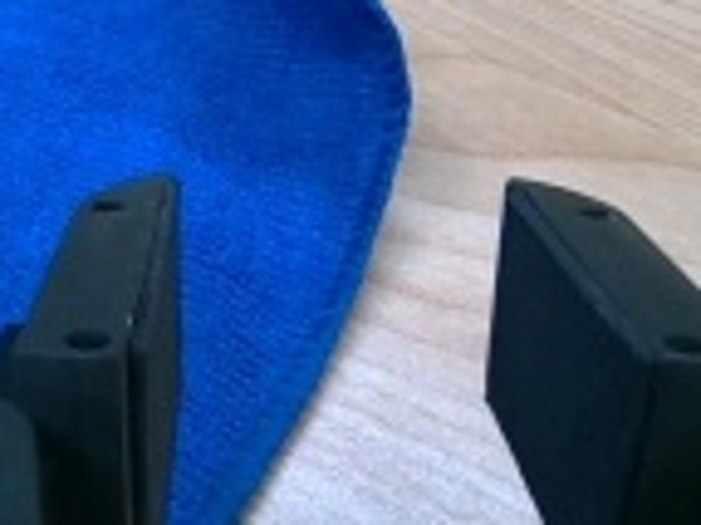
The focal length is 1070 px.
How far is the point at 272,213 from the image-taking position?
0.546 feet

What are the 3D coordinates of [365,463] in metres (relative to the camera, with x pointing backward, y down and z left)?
(-0.146, 0.027, -0.002)

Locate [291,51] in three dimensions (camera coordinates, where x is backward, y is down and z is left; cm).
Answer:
(-17.8, -3.6, 1.0)

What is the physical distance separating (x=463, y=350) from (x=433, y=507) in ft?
0.082

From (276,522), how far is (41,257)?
5.6cm

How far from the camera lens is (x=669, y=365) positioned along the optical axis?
75mm

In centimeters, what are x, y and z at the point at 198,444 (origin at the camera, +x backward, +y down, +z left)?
(-14.4, 2.4, 2.1)

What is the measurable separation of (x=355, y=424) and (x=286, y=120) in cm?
5.4

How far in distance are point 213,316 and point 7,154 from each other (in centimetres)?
4.9

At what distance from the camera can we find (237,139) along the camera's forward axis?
0.175 metres

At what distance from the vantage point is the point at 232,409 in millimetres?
147

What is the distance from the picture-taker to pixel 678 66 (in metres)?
0.196

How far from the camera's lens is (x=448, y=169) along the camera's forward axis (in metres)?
0.178

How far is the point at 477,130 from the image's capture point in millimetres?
184

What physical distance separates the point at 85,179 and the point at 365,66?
0.049 metres

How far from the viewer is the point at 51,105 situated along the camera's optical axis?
0.180 metres

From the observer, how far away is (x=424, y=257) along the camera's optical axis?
0.167 meters

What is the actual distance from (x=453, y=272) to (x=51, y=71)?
79 millimetres
